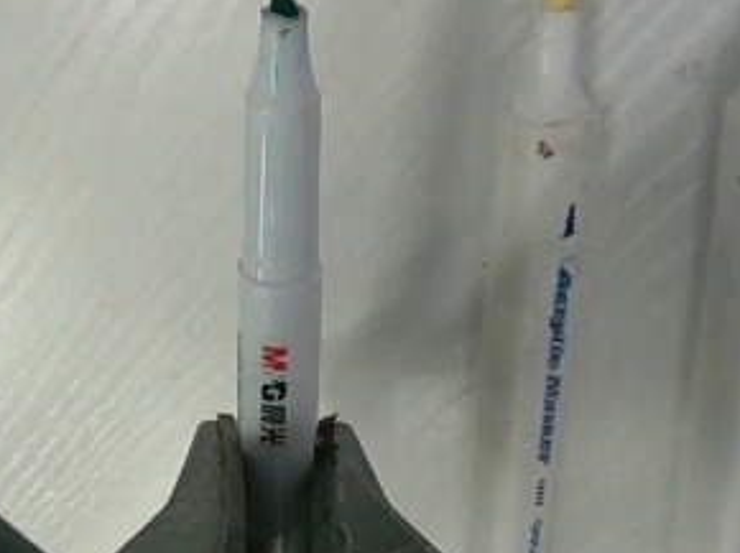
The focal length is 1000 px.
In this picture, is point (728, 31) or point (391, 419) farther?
point (391, 419)

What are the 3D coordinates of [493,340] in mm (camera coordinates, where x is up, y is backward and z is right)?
(-10, -148, 18)

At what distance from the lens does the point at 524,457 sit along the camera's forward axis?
0.152 metres

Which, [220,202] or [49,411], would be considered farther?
[49,411]

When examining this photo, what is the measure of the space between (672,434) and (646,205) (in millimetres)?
37

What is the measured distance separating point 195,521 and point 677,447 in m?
0.082

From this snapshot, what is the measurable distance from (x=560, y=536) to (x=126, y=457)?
3.09 inches

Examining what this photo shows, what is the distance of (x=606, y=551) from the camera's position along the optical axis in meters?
0.164

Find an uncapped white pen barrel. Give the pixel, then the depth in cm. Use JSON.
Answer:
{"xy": [279, 271], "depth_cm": 11.4}

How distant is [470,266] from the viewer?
5.80 inches

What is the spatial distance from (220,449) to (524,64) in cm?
6.3

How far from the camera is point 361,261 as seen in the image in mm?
151

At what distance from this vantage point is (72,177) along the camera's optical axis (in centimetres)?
15.7

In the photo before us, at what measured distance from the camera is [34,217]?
162 mm

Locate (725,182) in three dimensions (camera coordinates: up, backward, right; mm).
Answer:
(12, -130, 45)

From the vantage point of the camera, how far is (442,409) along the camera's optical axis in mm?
159

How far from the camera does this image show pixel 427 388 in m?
0.158

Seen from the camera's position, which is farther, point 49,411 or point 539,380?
point 49,411
